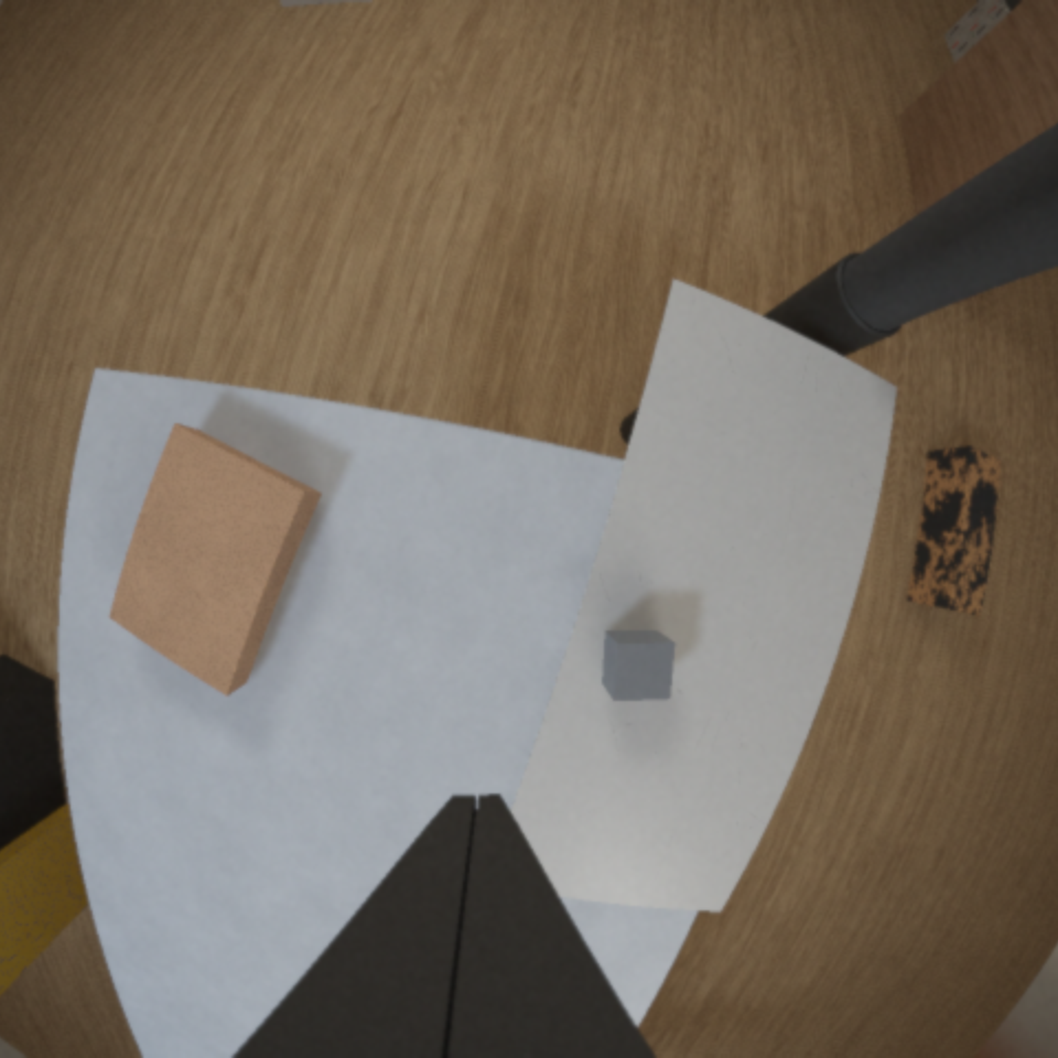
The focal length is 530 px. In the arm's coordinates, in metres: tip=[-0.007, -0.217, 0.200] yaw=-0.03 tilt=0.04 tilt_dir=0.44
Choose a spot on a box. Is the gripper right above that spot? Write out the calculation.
Box: pixel (210, 556)
Spot straight below the gripper: (487, 604)
Gap right in the picture: about -0.211 m
Gap up in the picture: about 0.044 m
Picture right, in the arm's axes = (cos(yaw), sin(yaw)) = (cos(-0.03), sin(-0.03)) = (1.000, -0.030)
Picture up, in the arm's axes = (-sin(yaw), cos(yaw)) = (0.030, 1.000)
Move = gap right * picture right + gap up * picture up = -0.211 * (1.000, -0.030) + 0.044 * (0.030, 1.000) = (-0.210, 0.050) m
Goal = tip + move = (-0.007, -0.217) + (-0.210, 0.050) = (-0.217, -0.167) m
Length of the move = sqrt((-0.210)^2 + 0.050^2) = 0.216 m
Lined up (within 0.02 m)? 0.216 >= 0.02, so no
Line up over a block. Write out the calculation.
Block: pixel (638, 664)
Spot straight below the gripper: (487, 604)
Gap right in the picture: about 0.106 m
Gap up in the picture: about -0.041 m
Picture right, in the arm's axes = (cos(yaw), sin(yaw)) = (cos(-0.03), sin(-0.03)) = (1.000, -0.030)
Picture up, in the arm's axes = (-sin(yaw), cos(yaw)) = (0.030, 1.000)
Move = gap right * picture right + gap up * picture up = 0.106 * (1.000, -0.030) + (-0.041) * (0.030, 1.000) = (0.105, -0.044) m
Goal = tip + move = (-0.007, -0.217) + (0.105, -0.044) = (0.098, -0.261) m
Length of the move = sqrt(0.105^2 + (-0.044)^2) = 0.114 m
Lined up to begin with (within 0.02 m)? 0.114 >= 0.02, so no
